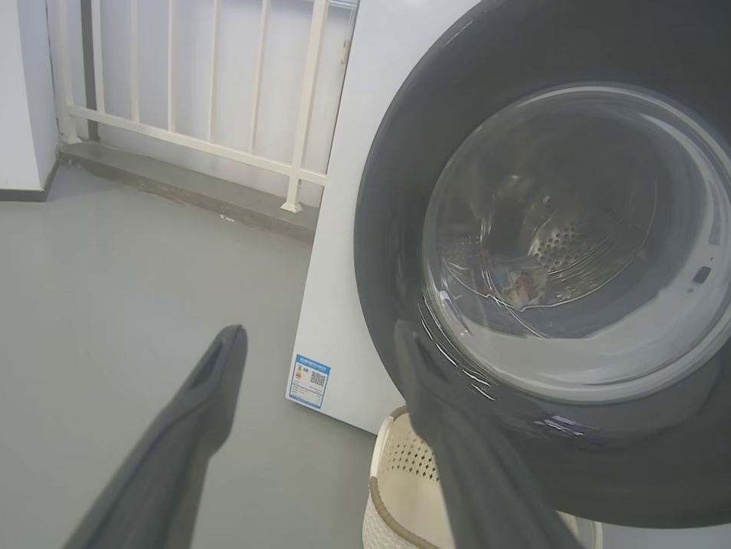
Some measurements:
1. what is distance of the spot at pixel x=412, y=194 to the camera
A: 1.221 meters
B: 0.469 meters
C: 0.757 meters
B: 0.469 meters
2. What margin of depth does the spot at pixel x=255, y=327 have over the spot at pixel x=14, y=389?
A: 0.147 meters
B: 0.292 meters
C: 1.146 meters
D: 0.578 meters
B: 0.292 meters
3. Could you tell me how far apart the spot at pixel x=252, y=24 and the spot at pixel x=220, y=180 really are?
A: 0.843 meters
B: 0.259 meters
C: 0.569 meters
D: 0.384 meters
C: 0.569 meters
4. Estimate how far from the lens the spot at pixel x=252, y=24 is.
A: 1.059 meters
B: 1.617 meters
A: 1.059 meters
